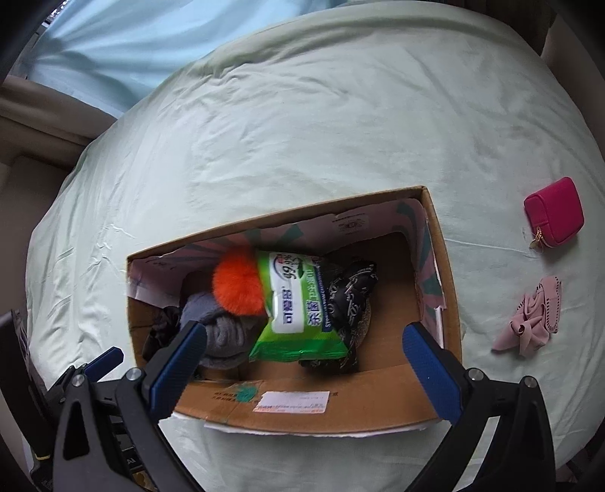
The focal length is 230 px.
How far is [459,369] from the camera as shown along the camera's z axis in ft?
0.219

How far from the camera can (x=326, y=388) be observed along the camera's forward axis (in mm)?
192

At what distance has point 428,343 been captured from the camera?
0.285ft

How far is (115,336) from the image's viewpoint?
0.352 m

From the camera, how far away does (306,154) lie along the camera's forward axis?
0.897ft

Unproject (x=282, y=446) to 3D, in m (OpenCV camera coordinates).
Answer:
(-0.027, 0.242, 0.226)

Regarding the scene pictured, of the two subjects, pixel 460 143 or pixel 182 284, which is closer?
pixel 460 143

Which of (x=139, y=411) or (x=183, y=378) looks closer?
(x=139, y=411)

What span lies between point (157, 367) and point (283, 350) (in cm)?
10.3

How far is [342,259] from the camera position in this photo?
0.238m

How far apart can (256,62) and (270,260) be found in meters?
0.413

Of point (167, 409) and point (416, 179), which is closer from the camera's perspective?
point (167, 409)

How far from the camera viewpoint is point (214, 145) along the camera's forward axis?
12.88 inches

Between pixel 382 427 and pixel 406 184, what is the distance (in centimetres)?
23.4

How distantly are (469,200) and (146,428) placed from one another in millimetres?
305

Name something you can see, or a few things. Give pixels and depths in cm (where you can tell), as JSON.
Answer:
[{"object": "magenta zip pouch", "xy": [554, 215]}, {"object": "open cardboard box", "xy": [378, 407], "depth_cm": 14.4}, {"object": "black patterned cloth", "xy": [351, 295], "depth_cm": 18.5}, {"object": "crumpled pink cloth", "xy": [529, 318]}, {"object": "orange pom-pom", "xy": [238, 285], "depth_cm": 19.9}]

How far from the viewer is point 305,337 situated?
0.538 ft

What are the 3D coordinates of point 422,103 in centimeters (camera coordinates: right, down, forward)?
(16.1, -20.9, 23.2)
